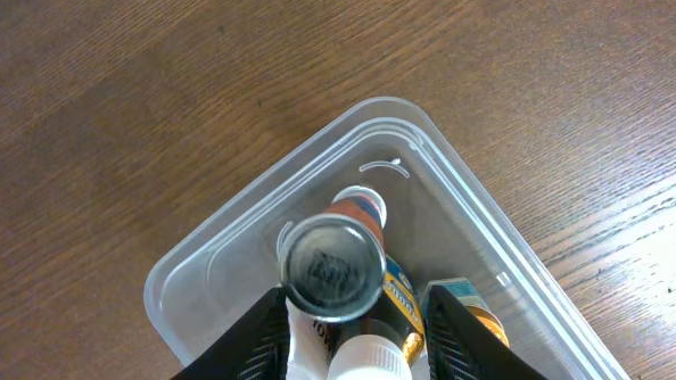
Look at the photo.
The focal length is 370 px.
Estimate the left/right move needed to align the gripper with the white-capped bottle at pixel (x=365, y=362).
Right 0.3 centimetres
how far left right up down to get on the upright orange bottle at pixel (x=332, y=269)
Left 0.6 centimetres, up 1.3 centimetres
Compute the distance along the gripper's forward axis from the finger tips to the white-capped bottle at pixel (x=365, y=362).
1.0 centimetres
